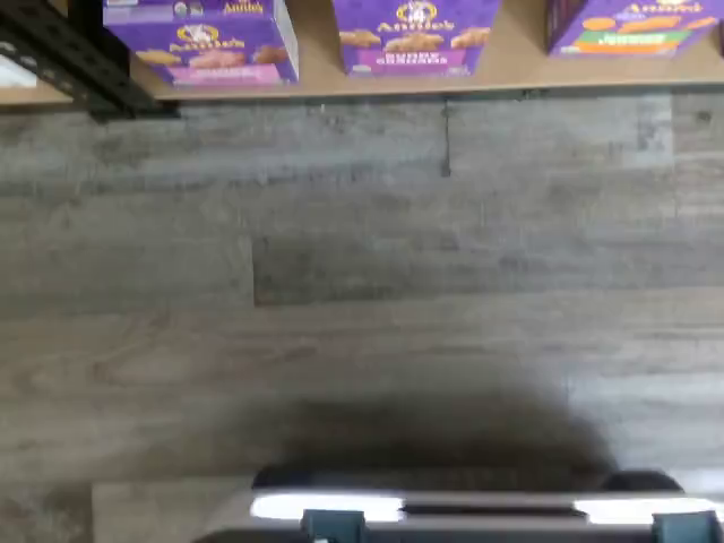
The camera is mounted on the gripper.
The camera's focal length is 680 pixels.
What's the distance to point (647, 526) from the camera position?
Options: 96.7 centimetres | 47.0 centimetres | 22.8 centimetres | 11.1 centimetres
47.0 centimetres

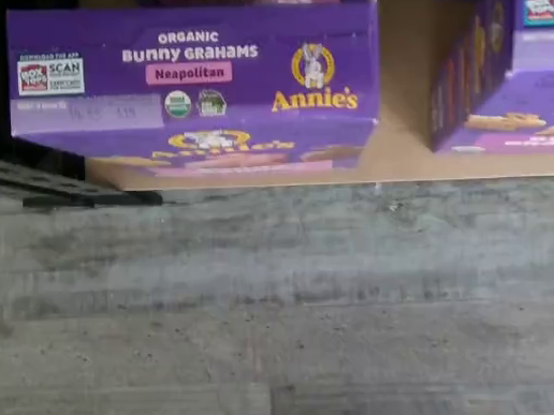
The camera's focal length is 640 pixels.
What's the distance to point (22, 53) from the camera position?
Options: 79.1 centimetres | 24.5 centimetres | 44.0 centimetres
24.5 centimetres

